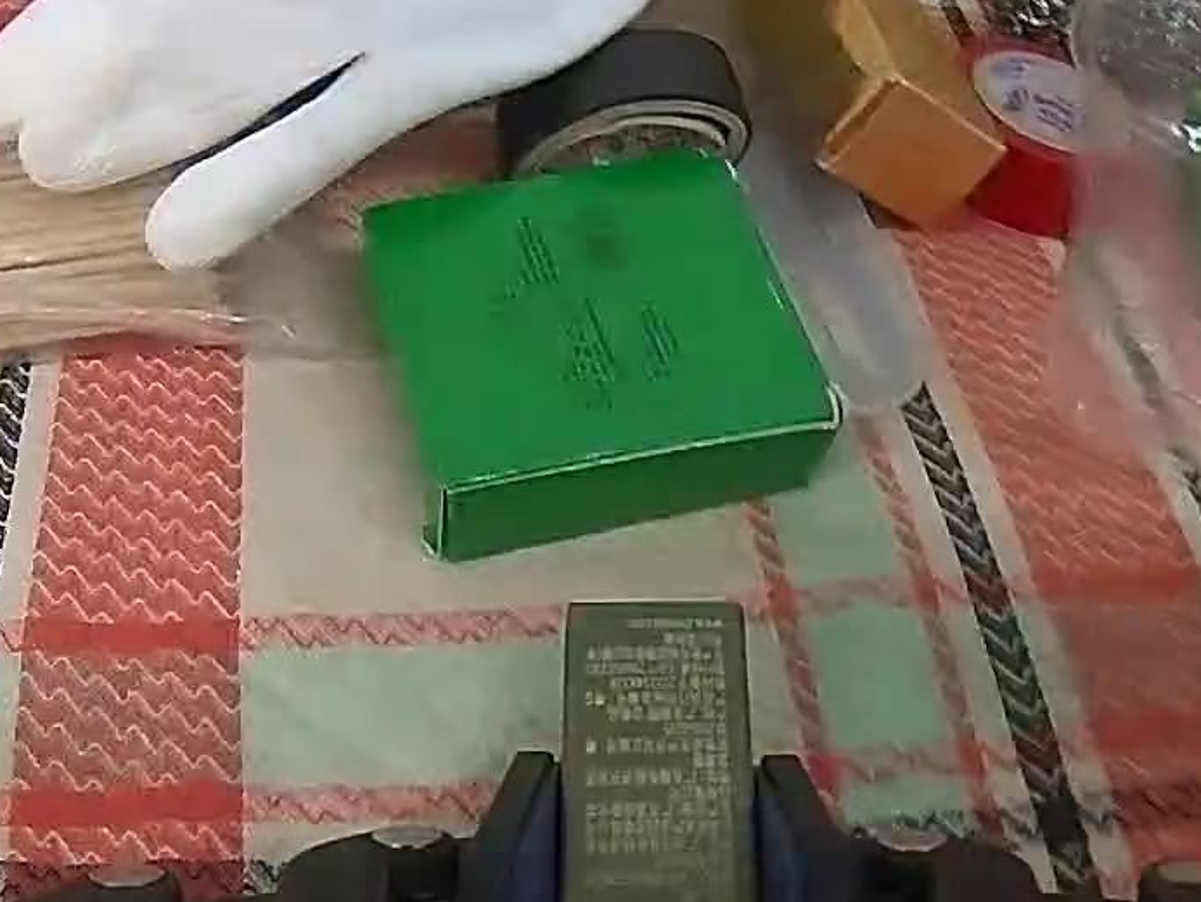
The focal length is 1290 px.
which one's actually smaller, the black tape roll or the flat green box @ (594, 359)?
The black tape roll.
Compared to the narrow olive box @ (655, 740), does the golden box @ (879, 64) lie to the left or the right in this wrist-camera image?
Right.
To be placed on the narrow olive box @ (655, 740), does the flat green box @ (594, 359) have to go down or up in the frame?
Down.
To bring the black tape roll to the golden box @ (879, 64), is the motion to the right or to the left in the image?
Right.
To be at the narrow olive box @ (655, 740), must the black tape roll go farther from the camera or closer to it?
Closer.
To bring the golden box @ (879, 64) to the flat green box @ (594, 359), is the motion to the right or to the left in the image?
Left.
Using the narrow olive box @ (655, 740) as the anchor, which vertical direction in the image is the golden box @ (879, 64)? Answer up or down.
Up.
